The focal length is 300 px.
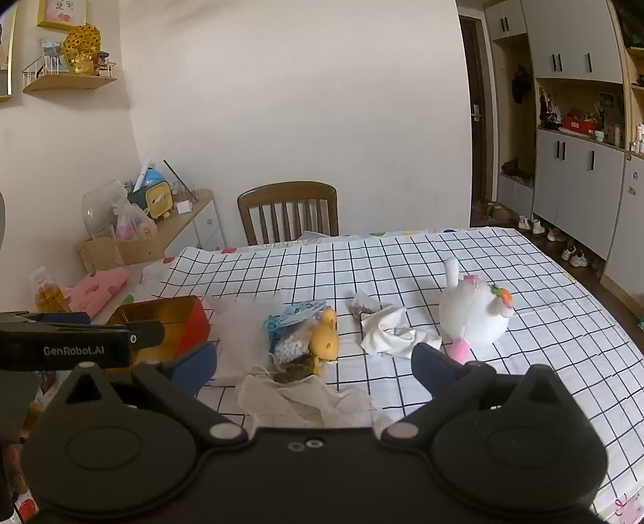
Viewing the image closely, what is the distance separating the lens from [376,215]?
1.418m

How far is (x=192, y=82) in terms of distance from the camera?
1.074 m

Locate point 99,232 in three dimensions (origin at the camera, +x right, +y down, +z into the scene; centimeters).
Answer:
(-69.1, -13.6, 77.6)

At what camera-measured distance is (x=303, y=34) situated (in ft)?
3.261

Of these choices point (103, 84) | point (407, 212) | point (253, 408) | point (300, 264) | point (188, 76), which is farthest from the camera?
point (407, 212)

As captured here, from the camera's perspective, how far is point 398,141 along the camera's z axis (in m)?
1.244

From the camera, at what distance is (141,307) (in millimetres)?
485

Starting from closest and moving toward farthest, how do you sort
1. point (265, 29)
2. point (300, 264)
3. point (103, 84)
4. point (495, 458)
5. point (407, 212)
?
1. point (495, 458)
2. point (300, 264)
3. point (103, 84)
4. point (265, 29)
5. point (407, 212)

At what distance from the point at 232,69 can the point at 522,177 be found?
264.5 centimetres

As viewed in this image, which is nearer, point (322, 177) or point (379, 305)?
point (379, 305)

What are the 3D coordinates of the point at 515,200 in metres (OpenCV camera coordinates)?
(1.997, -0.735, 2.438)

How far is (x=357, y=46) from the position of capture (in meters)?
1.024

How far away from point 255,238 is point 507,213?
99.81 inches

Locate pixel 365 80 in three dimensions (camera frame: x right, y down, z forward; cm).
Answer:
(22.2, -85.4, 110.4)

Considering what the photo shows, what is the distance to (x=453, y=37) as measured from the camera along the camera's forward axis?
968mm

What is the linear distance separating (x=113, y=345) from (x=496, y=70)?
11.540 feet

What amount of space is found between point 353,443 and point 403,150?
1.415m

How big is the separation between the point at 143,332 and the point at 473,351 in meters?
0.394

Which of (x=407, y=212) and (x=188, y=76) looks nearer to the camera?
(x=188, y=76)

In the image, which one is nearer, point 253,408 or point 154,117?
point 253,408

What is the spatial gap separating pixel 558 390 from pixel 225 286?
0.613 m

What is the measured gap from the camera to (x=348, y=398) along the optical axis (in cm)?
34.1

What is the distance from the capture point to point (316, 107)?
116.6 centimetres
